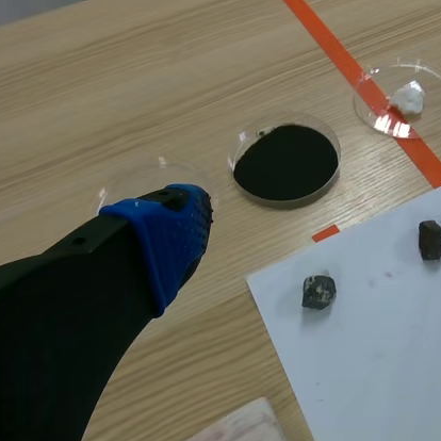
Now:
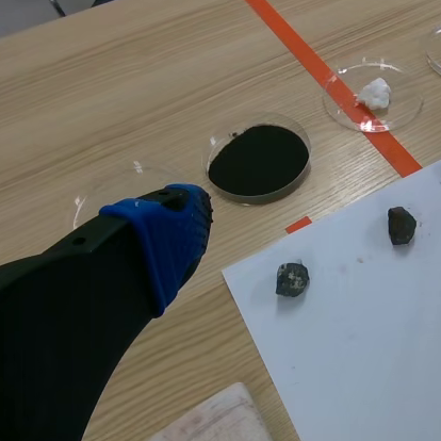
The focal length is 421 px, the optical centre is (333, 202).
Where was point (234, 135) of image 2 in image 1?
[261, 134]
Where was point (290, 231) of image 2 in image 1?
[317, 240]
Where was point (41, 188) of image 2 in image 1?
[63, 179]
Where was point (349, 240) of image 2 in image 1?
[378, 252]
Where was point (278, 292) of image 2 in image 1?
[305, 305]
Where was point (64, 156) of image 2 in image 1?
[87, 147]
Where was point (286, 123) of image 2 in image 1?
[314, 123]
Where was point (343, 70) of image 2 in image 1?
[375, 70]
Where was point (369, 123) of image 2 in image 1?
[401, 128]
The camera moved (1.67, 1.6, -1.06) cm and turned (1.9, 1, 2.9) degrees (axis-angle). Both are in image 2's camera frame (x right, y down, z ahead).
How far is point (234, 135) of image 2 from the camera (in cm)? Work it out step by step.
In image 1: (261, 134)
Lens distortion: small
Without the rotation = (261, 134) rotated by (-1.9, -1, -2.9) degrees = (251, 152)
Parallax in x = 251 − 234 = 17 px
Pixels from centre = 251 − 333 = -82 px
Depth = (focal length × move right − pixels from centre × move ahead) / parallax = (421 × 1.67 − (-82) × (-1.06)) / 17 = (703.07 − 86.92) / 17 = 616.15 / 17 = 36.2 cm
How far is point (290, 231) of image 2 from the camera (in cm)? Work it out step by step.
In image 1: (317, 240)
Lens distortion: small
Without the rotation = (317, 240) rotated by (-1.9, -1, -2.9) degrees = (312, 255)
Parallax in y = 255 − 231 = 24 px
Pixels from centre = 255 − 202 = 53 px
Depth = (focal length × move down − pixels from centre × move ahead) / parallax = (421 × 1.6 − 53 × (-1.06)) / 24 = (673.6 − (-56.18)) / 24 = 729.78 / 24 = 30.4 cm
